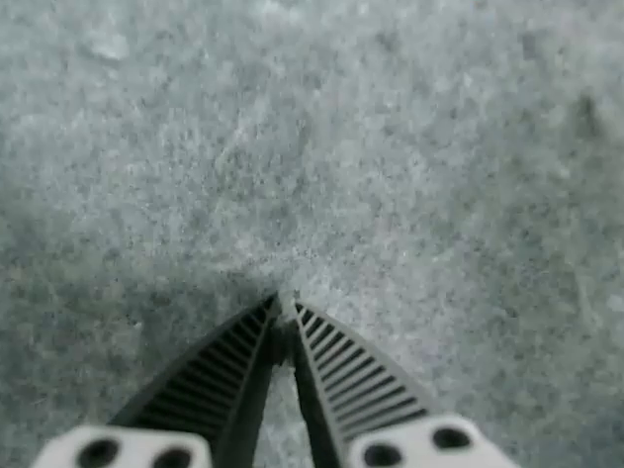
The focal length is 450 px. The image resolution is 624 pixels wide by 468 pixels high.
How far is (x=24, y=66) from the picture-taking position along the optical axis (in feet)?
0.528

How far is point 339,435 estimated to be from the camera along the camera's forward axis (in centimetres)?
8.0

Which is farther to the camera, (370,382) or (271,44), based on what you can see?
(271,44)

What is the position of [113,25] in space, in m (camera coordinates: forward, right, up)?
(0.164, -0.073, 0.077)

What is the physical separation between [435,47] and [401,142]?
0.039 m

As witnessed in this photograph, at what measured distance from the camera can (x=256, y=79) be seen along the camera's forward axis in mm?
162

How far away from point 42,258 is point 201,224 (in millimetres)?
54

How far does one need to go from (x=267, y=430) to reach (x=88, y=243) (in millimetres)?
86

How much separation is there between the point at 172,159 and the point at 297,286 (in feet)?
0.205

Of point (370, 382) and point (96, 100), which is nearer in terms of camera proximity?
point (370, 382)

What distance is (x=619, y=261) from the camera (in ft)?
0.509

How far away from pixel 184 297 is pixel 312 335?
0.058 meters

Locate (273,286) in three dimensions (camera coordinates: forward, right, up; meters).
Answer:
(0.151, -0.013, -0.018)

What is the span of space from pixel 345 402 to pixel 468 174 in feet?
0.328

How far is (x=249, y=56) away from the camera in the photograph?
16.4 centimetres

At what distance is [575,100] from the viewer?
0.162m

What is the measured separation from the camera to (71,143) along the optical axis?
0.515 ft

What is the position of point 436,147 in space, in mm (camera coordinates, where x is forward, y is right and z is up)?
(159, 44, 31)

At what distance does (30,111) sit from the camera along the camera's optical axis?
0.159 meters

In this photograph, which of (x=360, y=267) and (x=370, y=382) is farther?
(x=360, y=267)

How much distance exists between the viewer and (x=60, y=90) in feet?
0.525
